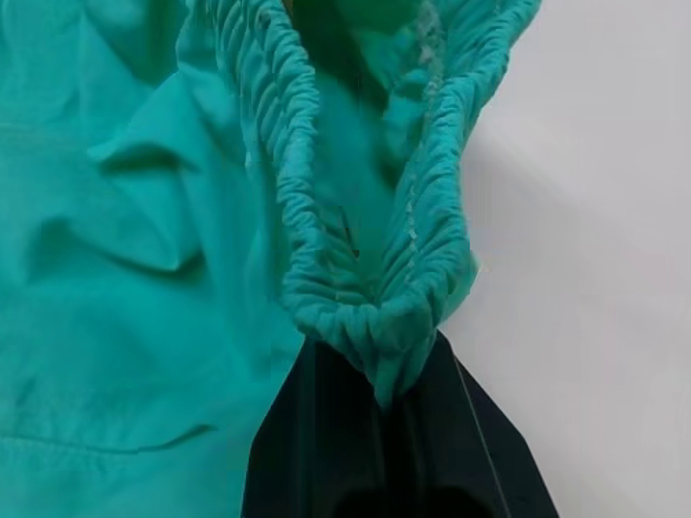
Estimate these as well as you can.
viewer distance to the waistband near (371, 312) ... 6 cm.
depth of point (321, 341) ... 7 cm.
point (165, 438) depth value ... 12 cm.
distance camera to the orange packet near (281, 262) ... Not found.
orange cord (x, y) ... Not visible.
